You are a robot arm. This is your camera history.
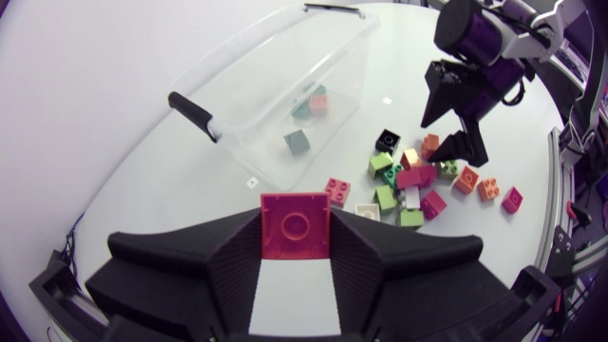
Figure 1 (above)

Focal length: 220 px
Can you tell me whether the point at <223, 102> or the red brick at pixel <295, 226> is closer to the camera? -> the red brick at pixel <295, 226>
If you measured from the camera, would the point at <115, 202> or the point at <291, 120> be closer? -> the point at <291, 120>
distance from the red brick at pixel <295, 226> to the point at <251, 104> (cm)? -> about 31.2 centimeters
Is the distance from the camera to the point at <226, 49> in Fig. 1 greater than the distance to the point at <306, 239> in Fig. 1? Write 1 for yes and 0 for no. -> 1
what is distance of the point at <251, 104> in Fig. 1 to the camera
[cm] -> about 37.2 centimeters
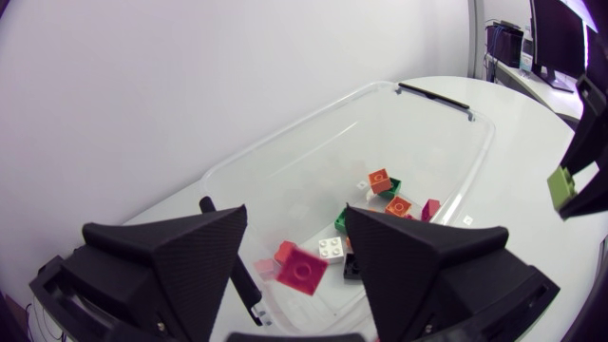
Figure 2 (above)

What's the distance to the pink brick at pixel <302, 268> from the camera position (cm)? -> about 14.9 centimeters
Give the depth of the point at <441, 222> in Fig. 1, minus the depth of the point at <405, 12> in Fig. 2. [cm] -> -34.3 centimeters
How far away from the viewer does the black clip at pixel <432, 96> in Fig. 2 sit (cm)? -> about 22.0 centimeters
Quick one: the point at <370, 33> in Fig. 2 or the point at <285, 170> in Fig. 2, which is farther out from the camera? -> the point at <370, 33> in Fig. 2
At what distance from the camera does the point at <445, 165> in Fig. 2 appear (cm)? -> about 24.3 centimeters
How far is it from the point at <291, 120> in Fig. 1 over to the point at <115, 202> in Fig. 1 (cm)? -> about 50.7 centimeters
